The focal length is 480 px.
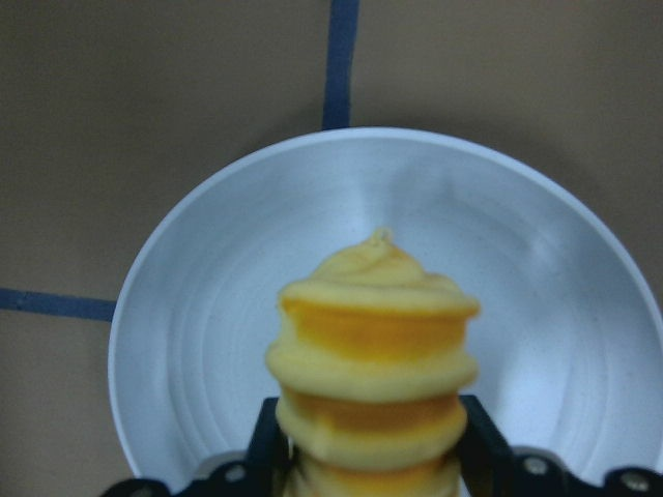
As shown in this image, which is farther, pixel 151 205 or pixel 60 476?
pixel 60 476

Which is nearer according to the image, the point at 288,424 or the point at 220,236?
the point at 288,424

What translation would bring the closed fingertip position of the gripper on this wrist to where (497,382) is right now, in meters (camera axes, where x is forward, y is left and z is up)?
(0.035, -0.055, 0.003)

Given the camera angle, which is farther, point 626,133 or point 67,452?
point 67,452

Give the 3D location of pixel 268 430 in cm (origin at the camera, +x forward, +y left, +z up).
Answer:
(13.2, 1.8, -5.0)

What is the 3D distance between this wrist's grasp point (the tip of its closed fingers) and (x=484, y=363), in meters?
0.06

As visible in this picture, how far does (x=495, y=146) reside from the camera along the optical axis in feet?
0.58

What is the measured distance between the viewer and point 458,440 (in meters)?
0.14

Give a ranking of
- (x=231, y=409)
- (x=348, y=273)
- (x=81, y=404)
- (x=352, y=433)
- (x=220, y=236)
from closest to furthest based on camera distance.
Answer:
(x=352, y=433), (x=348, y=273), (x=220, y=236), (x=231, y=409), (x=81, y=404)

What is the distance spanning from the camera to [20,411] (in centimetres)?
24.0

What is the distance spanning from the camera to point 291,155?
0.560 ft

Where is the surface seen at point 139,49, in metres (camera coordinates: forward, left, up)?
(0.191, 0.077, 0.079)

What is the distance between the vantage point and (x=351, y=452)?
128 mm

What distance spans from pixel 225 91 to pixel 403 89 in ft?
0.23

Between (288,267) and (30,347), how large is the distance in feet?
0.45

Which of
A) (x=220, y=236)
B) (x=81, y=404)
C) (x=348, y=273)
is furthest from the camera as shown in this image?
(x=81, y=404)

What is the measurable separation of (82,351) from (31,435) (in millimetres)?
60

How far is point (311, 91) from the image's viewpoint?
0.18m

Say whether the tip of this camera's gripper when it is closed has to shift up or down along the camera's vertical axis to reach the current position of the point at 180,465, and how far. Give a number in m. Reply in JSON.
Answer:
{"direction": "down", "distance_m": 0.036}

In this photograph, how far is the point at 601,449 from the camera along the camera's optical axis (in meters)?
0.18

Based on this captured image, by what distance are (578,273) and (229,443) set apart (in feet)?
0.53

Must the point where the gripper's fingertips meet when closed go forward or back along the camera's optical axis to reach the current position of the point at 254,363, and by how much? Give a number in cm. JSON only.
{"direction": "forward", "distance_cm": 4.7}

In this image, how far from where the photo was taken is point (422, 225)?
0.18 meters

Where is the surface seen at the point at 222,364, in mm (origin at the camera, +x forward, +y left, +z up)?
(207, 48, -50)

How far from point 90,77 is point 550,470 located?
0.689ft

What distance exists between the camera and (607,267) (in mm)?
173

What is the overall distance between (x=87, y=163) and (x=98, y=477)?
0.16 meters
